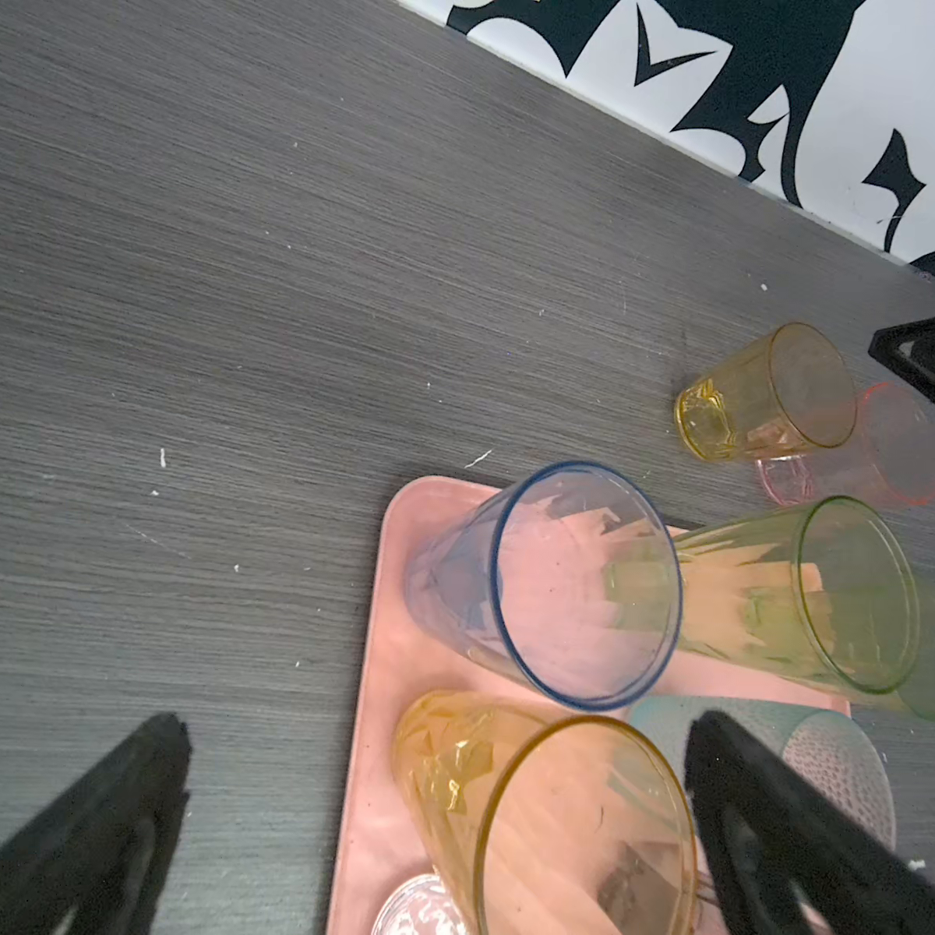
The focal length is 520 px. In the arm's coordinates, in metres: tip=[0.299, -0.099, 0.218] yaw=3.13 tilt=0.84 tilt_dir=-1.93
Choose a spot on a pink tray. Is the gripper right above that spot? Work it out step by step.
Pink tray: at (407, 664)
Where the gripper would land: (290, 667)
Gap right in the picture ≈ 0.065 m
Gap up in the picture ≈ 0.000 m
Picture right, in the arm's axes = (cos(yaw), sin(yaw)) = (cos(3.13), sin(3.13)) = (-1.000, 0.012)
Picture up, in the arm's axes = (-sin(yaw), cos(yaw)) = (-0.012, -1.000)
Move = gap right · picture right + gap up · picture up = 0.065 · (-1.000, 0.012) + 0.000 · (-0.012, -1.000) = (-0.065, 0.001) m
Goal = tip + move = (0.299, -0.099) + (-0.065, 0.001) = (0.234, -0.098) m
Distance to move = √((-0.065)² + 0.001²) = 0.065 m
Lined up (within 0.02 m)? 0.065 ≥ 0.02, so no
